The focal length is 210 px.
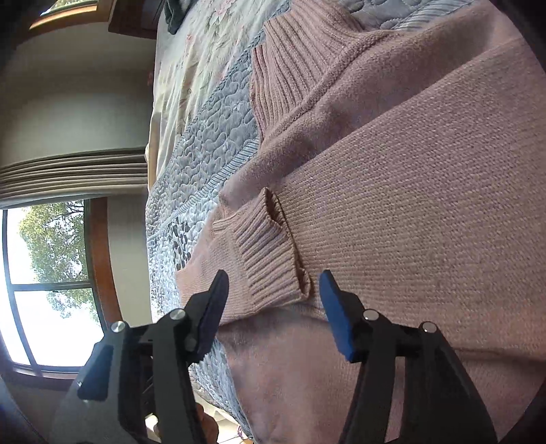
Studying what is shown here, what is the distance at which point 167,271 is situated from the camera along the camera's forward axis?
580 mm

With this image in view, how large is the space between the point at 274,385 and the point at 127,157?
4.812ft

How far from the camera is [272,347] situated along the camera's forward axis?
19.2 centimetres

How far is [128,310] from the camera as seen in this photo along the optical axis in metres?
1.11

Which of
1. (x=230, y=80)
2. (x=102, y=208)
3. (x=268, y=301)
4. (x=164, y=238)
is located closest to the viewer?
(x=268, y=301)

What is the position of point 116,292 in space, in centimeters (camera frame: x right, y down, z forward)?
(-107.3, 47.1, 108.5)

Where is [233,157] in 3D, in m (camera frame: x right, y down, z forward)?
(-0.053, -0.089, 0.269)

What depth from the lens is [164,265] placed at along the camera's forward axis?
23.67 inches

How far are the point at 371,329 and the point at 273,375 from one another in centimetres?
18.2

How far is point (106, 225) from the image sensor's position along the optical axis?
110.8 cm

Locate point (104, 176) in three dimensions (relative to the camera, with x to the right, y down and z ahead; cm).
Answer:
(-109.5, -30.7, 100.8)

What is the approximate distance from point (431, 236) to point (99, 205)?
5.368 feet

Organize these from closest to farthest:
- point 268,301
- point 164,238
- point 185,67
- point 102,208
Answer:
point 268,301
point 185,67
point 164,238
point 102,208

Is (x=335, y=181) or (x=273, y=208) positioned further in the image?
(x=273, y=208)

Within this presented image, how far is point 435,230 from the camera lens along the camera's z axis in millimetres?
76

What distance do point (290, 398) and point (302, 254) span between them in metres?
0.16

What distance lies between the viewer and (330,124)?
117mm

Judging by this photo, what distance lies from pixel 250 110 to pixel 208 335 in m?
0.24

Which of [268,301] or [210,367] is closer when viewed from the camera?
[268,301]

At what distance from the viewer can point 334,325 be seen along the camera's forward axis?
8.6cm

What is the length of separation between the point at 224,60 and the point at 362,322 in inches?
15.33

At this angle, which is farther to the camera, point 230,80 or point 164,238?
point 164,238

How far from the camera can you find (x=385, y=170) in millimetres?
99
